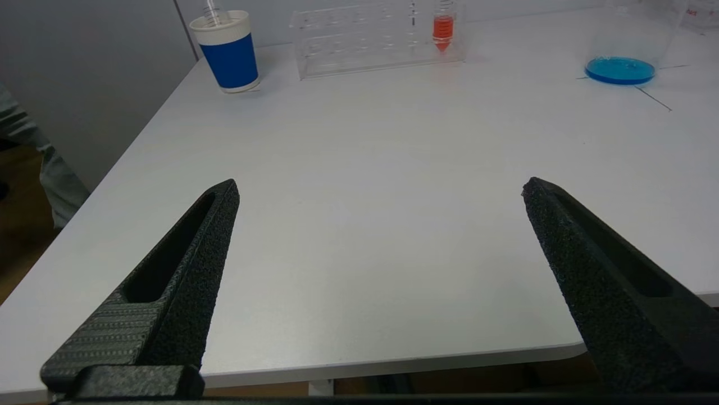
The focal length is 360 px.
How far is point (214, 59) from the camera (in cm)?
49.0
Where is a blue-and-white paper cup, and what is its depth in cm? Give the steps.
Location: (223, 40)
Edge pixels: (220, 25), (233, 92)
Size in the image = sqrt((233 - 220)^2 + (92 - 25)^2) = 68 px
Physical size ≈ 9.0 cm
Distance = focal length * physical size / size in the image = 360 * 9.0 / 68 = 47.6 cm
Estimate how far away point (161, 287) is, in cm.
8.3
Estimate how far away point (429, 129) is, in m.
0.389
